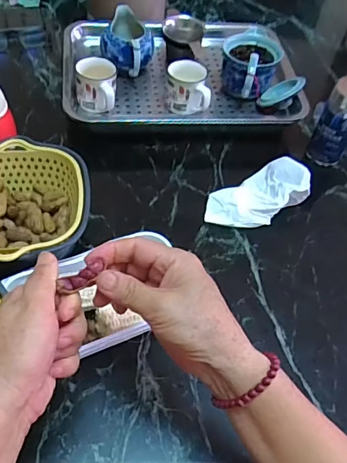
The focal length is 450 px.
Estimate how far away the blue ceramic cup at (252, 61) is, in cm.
66.8
